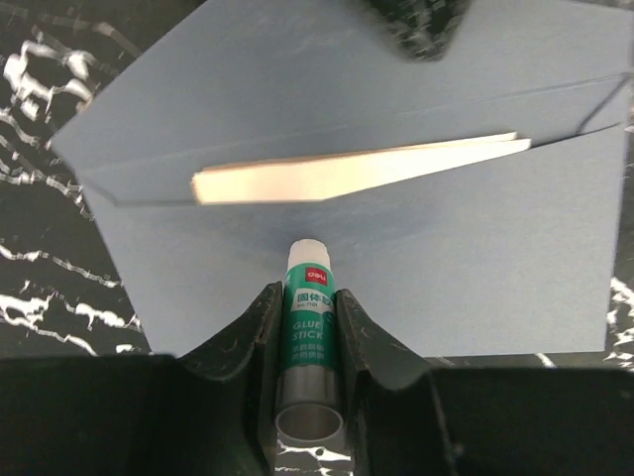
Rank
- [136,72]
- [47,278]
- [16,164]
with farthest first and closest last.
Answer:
[47,278] > [16,164] > [136,72]

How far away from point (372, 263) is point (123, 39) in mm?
134

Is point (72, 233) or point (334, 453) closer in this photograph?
point (72, 233)

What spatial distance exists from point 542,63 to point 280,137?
0.309 feet

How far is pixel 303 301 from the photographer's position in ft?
0.418

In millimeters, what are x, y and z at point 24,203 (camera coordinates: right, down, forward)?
(-145, -19, 189)

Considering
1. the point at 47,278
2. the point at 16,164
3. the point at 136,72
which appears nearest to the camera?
the point at 136,72

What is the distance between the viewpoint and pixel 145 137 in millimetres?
162

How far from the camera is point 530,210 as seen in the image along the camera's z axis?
145mm

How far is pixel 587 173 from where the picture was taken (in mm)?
136

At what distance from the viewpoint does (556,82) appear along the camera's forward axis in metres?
0.128

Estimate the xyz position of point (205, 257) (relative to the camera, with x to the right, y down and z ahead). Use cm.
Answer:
(-5.3, 0.7, 18.0)

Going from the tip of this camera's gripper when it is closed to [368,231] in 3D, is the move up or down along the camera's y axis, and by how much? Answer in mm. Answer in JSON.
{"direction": "up", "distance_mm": 23}

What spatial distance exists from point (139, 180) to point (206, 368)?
12.8 centimetres

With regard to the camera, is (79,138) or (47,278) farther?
(47,278)

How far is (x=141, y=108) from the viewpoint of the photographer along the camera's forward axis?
0.158 meters

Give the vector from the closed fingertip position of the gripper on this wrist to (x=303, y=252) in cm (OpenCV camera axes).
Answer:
(-0.4, -1.5, 0.5)

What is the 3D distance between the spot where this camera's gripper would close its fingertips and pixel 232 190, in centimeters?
5.5

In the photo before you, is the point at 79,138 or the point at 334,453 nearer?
the point at 79,138

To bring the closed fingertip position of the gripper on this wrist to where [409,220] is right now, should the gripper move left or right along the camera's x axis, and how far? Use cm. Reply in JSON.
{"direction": "right", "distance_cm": 3.8}

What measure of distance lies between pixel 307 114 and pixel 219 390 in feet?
0.399

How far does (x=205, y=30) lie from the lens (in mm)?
142

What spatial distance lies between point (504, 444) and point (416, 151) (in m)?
0.126

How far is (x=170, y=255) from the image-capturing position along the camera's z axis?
0.604 ft

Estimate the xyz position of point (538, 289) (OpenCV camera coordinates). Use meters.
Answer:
(0.090, 0.020, 0.158)

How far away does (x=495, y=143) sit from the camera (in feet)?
0.449

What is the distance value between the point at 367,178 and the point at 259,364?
9.6 cm
